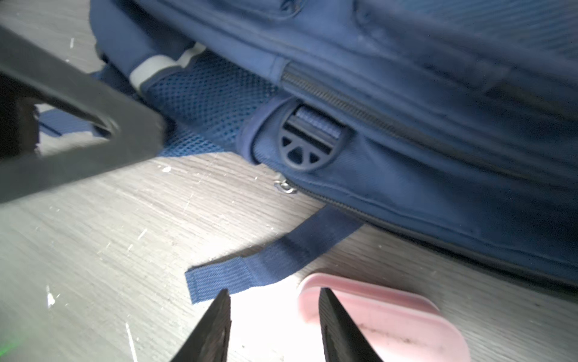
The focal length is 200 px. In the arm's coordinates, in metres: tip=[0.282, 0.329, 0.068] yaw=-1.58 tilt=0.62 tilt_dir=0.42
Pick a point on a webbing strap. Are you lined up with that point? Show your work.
Webbing strap: pixel (268, 266)
Spot straight below the gripper: (295, 266)
Error right in the picture: about -0.019 m
Error up in the picture: about -0.001 m
Picture right, in the arm's axes = (cos(yaw), sin(yaw)) = (cos(-1.58), sin(-1.58)) = (-0.009, -1.000)
Picture up, in the arm's axes = (-sin(yaw), cos(yaw)) = (1.000, -0.009)
Move = error right * picture right + error up * picture up = -0.019 * (-0.009, -1.000) + (-0.001) * (1.000, -0.009) = (-0.001, 0.019) m
Target = tip + move = (0.282, 0.329) + (-0.001, 0.019) = (0.281, 0.348) m
Length of the move = sqrt((-0.001)^2 + 0.019^2) = 0.019 m
Lined up (within 0.02 m)? 0.019 < 0.02, so yes
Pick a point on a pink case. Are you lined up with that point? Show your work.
Pink case: pixel (375, 313)
Spot straight below the gripper: (295, 266)
Error right in the picture: about 0.046 m
Error up in the picture: about -0.014 m
Picture right, in the arm's axes = (cos(yaw), sin(yaw)) = (cos(-1.58), sin(-1.58)) = (-0.009, -1.000)
Picture up, in the arm's axes = (-sin(yaw), cos(yaw)) = (1.000, -0.009)
Move = error right * picture right + error up * picture up = 0.046 * (-0.009, -1.000) + (-0.014) * (1.000, -0.009) = (-0.014, -0.046) m
Target = tip + move = (0.282, 0.329) + (-0.014, -0.046) = (0.268, 0.283) m
Length of the move = sqrt((-0.014)^2 + (-0.046)^2) = 0.048 m
Lined up (within 0.02 m)? 0.048 >= 0.02, so no
